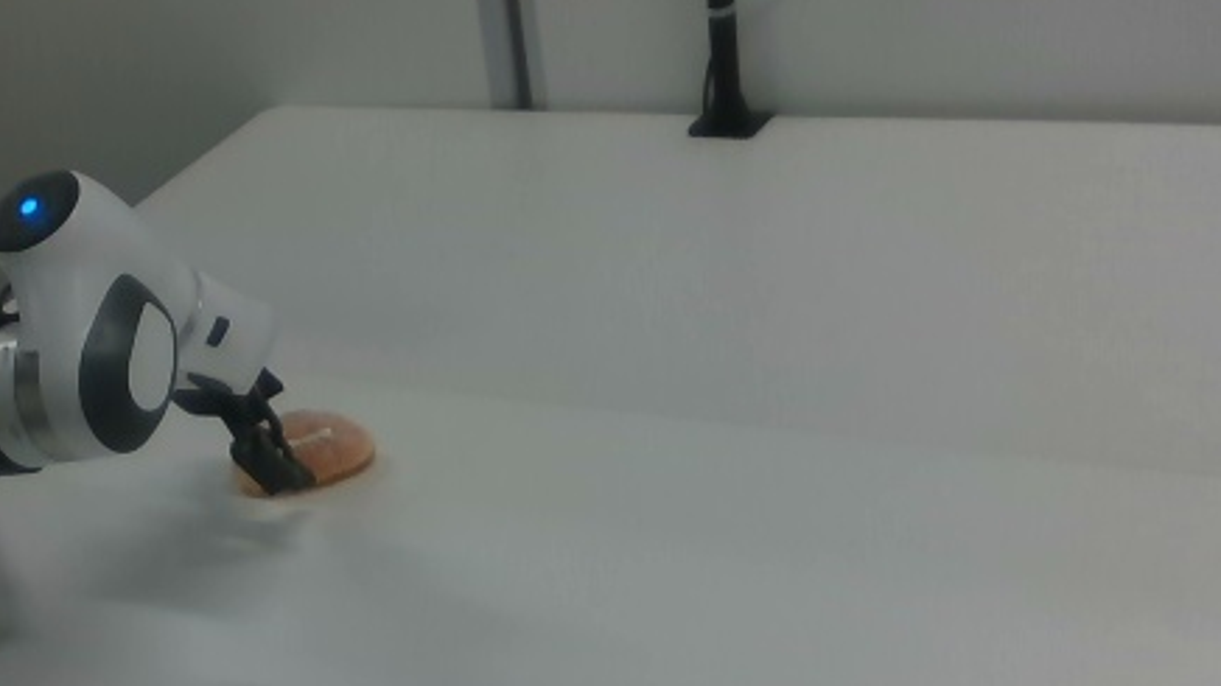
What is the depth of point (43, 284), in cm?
104.8
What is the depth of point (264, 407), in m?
1.26
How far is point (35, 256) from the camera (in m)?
1.05
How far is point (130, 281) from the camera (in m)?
1.08
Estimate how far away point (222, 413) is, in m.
1.23
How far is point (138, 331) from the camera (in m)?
1.06
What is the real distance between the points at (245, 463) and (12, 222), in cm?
26.5
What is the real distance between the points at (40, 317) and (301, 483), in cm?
31.1
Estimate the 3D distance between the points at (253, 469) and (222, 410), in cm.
4.9
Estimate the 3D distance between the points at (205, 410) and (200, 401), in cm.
1.2
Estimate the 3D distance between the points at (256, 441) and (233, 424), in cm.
3.0
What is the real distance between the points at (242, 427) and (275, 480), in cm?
5.1
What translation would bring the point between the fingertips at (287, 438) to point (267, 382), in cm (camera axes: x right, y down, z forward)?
-1.6, -4.5, 0.8
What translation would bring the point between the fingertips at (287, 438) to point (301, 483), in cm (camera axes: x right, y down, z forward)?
1.3, 3.5, -4.5
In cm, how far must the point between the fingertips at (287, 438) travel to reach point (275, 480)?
8.8
